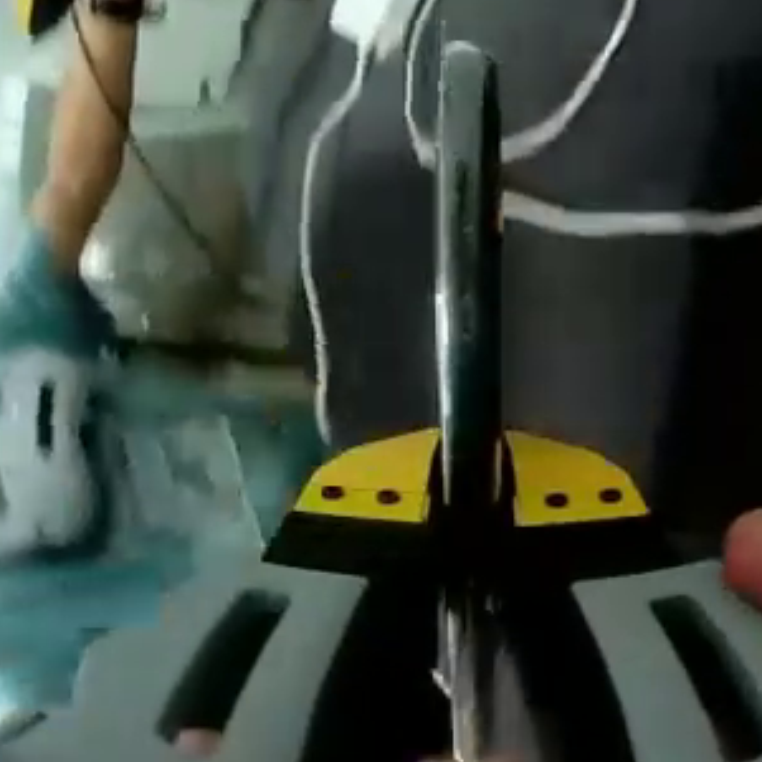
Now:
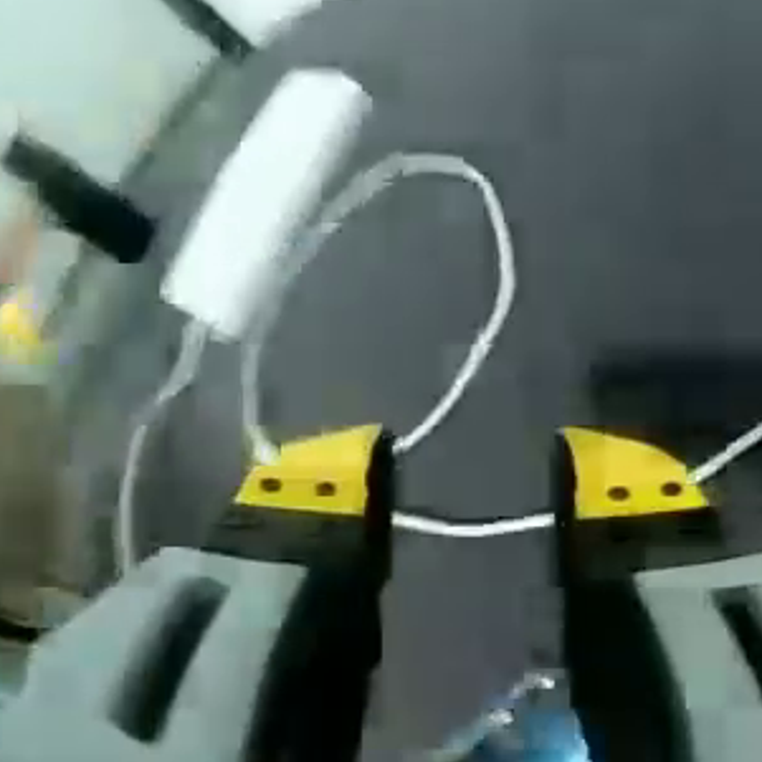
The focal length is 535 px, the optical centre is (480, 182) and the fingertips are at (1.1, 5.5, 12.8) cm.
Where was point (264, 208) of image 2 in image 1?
out of view
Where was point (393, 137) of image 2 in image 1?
out of view
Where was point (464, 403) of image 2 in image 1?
[590, 105]
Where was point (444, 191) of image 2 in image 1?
out of view
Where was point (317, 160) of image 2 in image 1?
out of view
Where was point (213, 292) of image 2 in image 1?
[370, 14]
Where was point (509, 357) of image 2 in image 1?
[631, 64]
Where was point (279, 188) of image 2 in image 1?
out of view
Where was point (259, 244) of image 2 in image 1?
out of view
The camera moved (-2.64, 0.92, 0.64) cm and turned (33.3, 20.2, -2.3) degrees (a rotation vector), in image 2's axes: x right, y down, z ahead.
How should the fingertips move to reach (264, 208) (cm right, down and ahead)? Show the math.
In image 1: out of view, so can't triangulate
Depth by eye ≈ 32.5 cm
Right of the camera ≈ -13.9 cm
Down from the camera ≈ 1.7 cm
From the fingertips = (right, down, depth) - fingertips = (-13.9, 1.7, 32.5) - (1.1, 5.5, 12.8) = (-15.0, -3.8, 19.7) cm
Would closing now pinch that exact spot? no
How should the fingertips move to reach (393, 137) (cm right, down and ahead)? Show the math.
In image 1: out of view, so can't triangulate
Depth by eye ≈ 33.6 cm
Right of the camera = (x - centre x) · depth / focal length = (393 - 480) · 33.6 / 535 = -5.5 cm
Down from the camera = (y - centre y) · depth / focal length = (137 - 182) · 33.6 / 535 = -2.8 cm
From the fingertips = (right, down, depth) - fingertips = (-5.5, -2.8, 33.6) - (1.1, 5.5, 12.8) = (-6.6, -8.3, 20.8) cm
Would closing now pinch that exact spot? no
